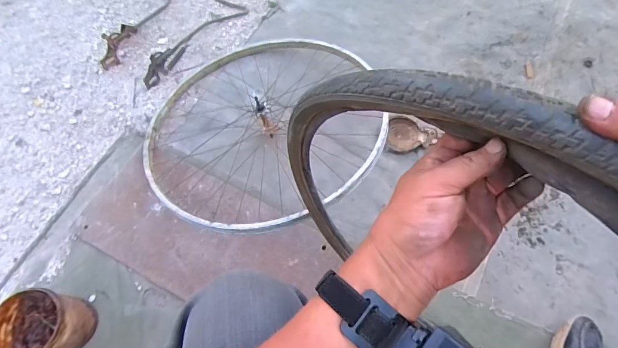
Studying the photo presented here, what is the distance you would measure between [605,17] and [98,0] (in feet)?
5.006

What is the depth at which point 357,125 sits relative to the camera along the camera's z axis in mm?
915

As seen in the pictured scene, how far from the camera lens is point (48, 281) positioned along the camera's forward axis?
2.681 ft

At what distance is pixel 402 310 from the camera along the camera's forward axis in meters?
0.264

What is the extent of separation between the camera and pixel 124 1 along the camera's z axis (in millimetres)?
1094

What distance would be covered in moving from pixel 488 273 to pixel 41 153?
109.4cm

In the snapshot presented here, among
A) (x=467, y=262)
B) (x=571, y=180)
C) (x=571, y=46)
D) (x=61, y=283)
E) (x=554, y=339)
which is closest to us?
(x=571, y=180)

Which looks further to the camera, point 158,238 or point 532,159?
point 158,238

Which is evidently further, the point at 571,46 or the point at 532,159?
the point at 571,46

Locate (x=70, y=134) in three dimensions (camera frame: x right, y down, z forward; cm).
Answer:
(-59.3, -10.0, 93.7)

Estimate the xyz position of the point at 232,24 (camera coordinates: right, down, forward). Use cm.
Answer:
(-22.6, -44.5, 108.7)

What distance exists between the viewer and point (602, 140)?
0.203 m

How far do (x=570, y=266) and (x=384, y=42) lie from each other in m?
0.747

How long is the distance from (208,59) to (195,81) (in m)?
0.090

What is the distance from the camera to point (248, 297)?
1.103 ft

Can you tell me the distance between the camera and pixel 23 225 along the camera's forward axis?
33.97 inches

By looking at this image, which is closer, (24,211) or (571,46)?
(24,211)

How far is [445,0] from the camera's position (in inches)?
43.51

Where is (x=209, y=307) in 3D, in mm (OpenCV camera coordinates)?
(-88, 119, 333)

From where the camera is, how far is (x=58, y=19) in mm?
1041

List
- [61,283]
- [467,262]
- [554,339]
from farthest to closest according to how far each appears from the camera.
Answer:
[61,283] > [554,339] > [467,262]

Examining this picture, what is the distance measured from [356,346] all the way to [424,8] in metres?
1.108

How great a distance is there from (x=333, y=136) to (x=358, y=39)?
0.353 metres
